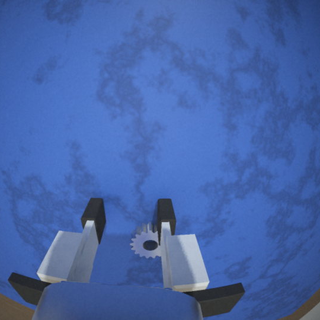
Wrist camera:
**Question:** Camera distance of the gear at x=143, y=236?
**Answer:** 12.5 cm

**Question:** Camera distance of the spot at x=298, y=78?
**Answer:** 10.6 cm

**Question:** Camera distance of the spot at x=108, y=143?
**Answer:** 11.2 cm

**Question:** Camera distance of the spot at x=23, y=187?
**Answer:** 11.8 cm

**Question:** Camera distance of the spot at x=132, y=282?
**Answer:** 15.8 cm

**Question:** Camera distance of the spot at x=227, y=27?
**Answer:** 9.3 cm

